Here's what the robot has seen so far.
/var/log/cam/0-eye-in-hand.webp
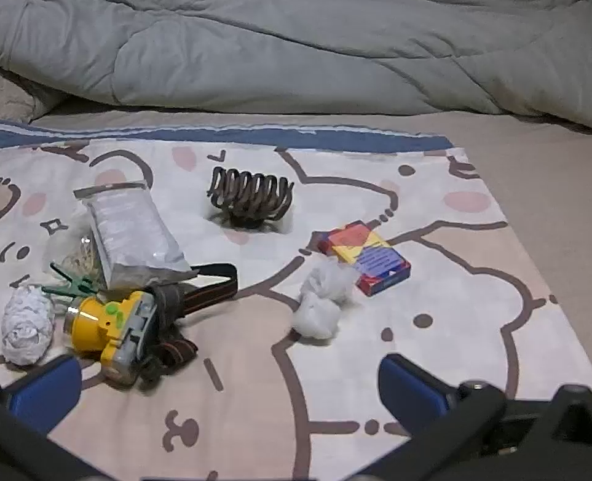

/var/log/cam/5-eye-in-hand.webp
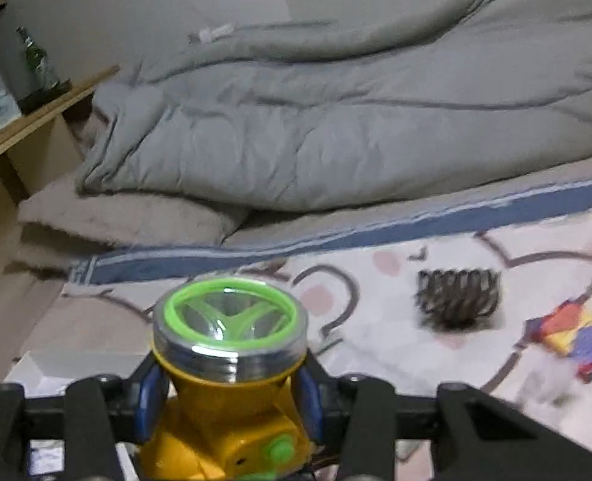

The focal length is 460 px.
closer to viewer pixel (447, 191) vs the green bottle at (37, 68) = pixel (447, 191)
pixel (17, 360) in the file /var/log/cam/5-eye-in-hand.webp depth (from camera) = 60 cm
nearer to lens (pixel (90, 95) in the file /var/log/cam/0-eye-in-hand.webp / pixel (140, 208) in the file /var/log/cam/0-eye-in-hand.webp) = pixel (140, 208) in the file /var/log/cam/0-eye-in-hand.webp
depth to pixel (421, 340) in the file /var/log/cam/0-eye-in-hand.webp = 42 cm
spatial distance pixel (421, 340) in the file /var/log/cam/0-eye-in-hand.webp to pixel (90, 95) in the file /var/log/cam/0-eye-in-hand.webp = 65 cm
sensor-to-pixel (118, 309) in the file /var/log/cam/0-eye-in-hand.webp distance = 36 cm
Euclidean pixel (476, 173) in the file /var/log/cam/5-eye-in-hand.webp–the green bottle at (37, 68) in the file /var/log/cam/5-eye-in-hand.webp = 126 cm
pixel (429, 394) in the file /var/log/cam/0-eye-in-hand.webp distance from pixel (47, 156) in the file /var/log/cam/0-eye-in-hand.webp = 62 cm
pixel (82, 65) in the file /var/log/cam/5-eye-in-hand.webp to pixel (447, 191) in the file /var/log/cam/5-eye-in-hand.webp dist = 118 cm
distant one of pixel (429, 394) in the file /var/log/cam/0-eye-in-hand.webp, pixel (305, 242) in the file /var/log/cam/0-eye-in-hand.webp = pixel (305, 242) in the file /var/log/cam/0-eye-in-hand.webp
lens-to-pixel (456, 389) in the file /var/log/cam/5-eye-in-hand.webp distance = 9 cm
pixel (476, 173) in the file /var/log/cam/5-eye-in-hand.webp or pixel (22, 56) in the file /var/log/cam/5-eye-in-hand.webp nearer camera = pixel (476, 173) in the file /var/log/cam/5-eye-in-hand.webp
